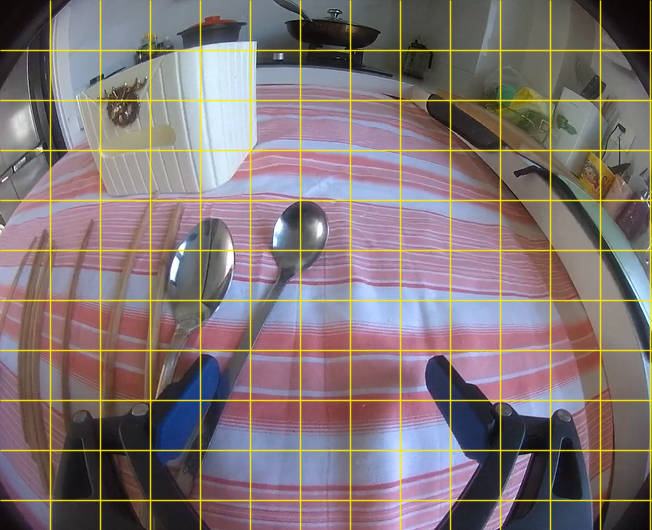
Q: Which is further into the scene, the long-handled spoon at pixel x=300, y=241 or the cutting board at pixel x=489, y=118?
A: the cutting board
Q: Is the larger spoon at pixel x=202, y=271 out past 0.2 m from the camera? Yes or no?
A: no
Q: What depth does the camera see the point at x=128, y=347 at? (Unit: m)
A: approx. 0.105 m
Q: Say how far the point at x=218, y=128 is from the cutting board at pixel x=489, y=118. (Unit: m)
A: approx. 0.414 m
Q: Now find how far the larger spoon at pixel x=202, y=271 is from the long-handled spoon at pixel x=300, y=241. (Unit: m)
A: approx. 0.057 m
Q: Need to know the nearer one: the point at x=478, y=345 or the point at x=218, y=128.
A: the point at x=478, y=345
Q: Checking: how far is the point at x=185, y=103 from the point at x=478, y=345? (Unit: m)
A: approx. 0.249 m
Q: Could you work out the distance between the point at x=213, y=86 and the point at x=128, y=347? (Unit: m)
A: approx. 0.177 m
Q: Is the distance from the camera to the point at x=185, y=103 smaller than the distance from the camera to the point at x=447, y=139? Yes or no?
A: yes
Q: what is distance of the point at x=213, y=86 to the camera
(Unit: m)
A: approx. 0.123 m
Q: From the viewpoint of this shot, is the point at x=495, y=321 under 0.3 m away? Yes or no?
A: yes
